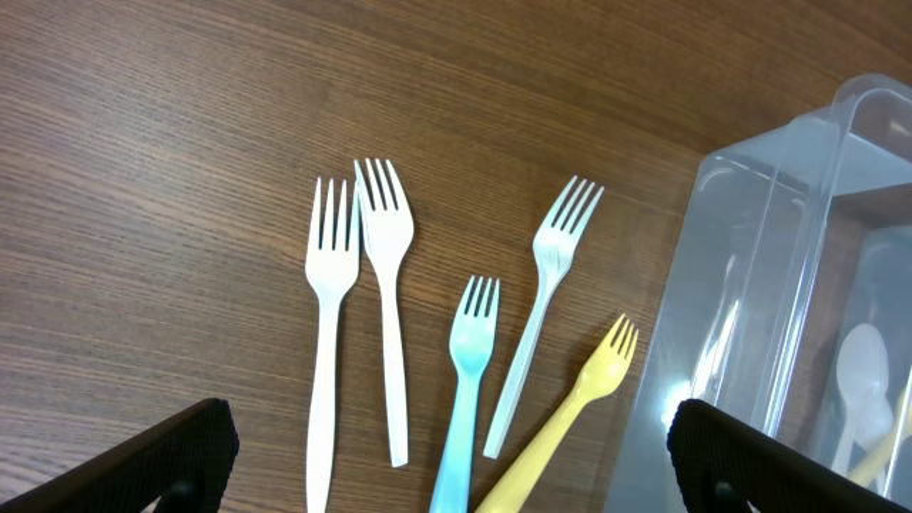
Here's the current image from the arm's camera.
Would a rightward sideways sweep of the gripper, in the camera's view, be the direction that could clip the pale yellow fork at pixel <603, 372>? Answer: yes
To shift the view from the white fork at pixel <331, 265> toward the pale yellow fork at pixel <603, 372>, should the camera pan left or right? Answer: right
